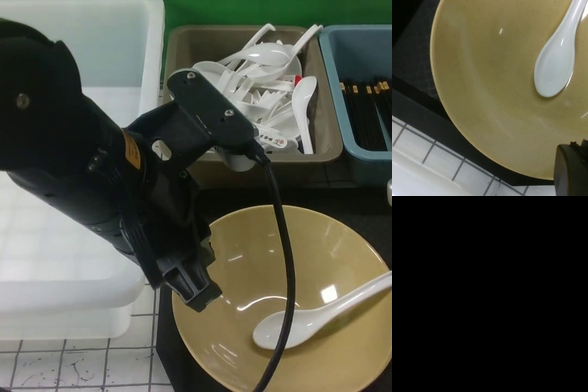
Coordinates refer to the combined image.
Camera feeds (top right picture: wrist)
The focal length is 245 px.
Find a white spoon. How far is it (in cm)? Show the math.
Position in the image: (554, 67)
Edge pixels: (548, 97), (565, 15)
Size in pixels = sqrt((565 - 548)^2 + (97 - 15)^2) = 84 px
True size: about 9.0 cm
Depth = focal length * true size / size in pixels = 245 * 9.0 / 84 = 26.2 cm
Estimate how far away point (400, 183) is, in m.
0.28
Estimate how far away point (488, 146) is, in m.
0.21
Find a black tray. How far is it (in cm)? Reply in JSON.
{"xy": [399, 54], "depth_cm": 29.4}
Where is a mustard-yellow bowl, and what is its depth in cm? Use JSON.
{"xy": [500, 82], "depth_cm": 26.8}
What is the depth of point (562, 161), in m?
0.11
